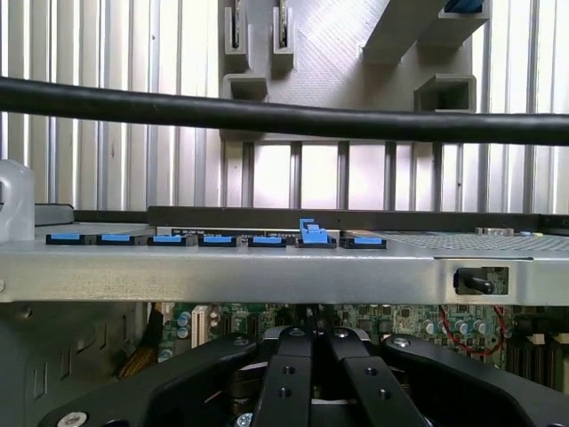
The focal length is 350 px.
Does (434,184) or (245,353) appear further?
(434,184)

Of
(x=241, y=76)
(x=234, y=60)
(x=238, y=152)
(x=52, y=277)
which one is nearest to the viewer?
(x=52, y=277)

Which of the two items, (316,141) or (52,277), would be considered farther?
(316,141)

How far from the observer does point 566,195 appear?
297mm

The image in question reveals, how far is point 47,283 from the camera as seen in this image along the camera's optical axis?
115 millimetres

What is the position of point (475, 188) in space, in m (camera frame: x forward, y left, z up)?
(0.295, -0.162, 0.025)

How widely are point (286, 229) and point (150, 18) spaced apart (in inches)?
8.09

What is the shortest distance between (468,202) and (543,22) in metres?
0.17

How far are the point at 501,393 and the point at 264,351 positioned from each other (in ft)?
0.21

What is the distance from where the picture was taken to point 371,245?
140 mm

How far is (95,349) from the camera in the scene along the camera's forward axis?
0.641 feet

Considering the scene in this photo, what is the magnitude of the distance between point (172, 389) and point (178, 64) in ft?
0.87

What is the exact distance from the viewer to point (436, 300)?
0.12m

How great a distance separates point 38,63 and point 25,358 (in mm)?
249

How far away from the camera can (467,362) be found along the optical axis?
95 millimetres

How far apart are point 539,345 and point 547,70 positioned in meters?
0.23

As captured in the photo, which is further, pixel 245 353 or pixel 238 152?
pixel 238 152

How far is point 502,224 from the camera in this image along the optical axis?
0.28 m

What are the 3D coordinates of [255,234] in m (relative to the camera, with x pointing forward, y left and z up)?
(0.271, 0.022, -0.013)

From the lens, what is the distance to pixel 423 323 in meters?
0.27

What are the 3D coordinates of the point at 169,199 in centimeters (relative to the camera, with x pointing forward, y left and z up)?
(28.6, 9.4, 1.5)

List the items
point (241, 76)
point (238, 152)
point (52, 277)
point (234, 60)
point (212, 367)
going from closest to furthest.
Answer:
point (212, 367), point (52, 277), point (241, 76), point (234, 60), point (238, 152)

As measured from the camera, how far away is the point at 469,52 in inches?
11.27
